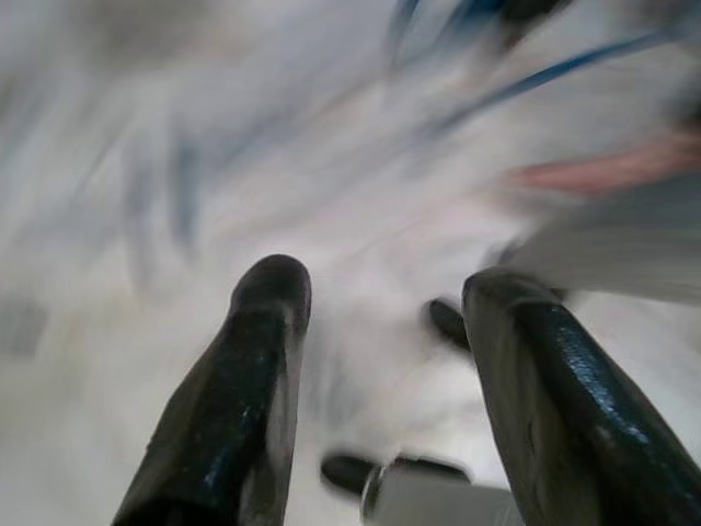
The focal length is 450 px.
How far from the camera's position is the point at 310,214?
2.853 ft

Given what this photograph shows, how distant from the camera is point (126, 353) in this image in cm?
79.4

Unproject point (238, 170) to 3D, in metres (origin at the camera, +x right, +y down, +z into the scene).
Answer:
(-0.234, -0.189, 0.875)

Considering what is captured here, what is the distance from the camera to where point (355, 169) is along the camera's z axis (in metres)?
0.906

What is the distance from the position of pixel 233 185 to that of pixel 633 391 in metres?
0.869

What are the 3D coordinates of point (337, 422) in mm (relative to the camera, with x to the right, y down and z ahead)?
(-31, 265, 746)

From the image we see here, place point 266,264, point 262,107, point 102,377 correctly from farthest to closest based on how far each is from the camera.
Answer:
point 262,107, point 102,377, point 266,264

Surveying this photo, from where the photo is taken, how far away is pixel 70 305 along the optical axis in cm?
80.2

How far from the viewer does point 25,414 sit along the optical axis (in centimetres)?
77.5

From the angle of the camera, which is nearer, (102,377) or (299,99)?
(102,377)

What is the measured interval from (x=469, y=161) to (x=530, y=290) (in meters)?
0.914

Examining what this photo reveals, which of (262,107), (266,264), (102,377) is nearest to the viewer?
(266,264)

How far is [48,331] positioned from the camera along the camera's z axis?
0.793 metres

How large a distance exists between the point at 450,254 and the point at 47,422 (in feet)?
2.619

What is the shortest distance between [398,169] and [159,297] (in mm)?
529

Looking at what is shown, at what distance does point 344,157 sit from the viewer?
910 millimetres

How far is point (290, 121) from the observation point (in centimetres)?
91.5

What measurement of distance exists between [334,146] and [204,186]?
27.3 cm

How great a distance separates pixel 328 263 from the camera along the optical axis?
847 mm

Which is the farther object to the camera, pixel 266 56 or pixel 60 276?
pixel 266 56

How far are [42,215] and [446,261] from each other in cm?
77.7

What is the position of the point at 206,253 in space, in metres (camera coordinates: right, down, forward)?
(-0.282, -0.022, 0.832)

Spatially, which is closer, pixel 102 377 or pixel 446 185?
pixel 102 377
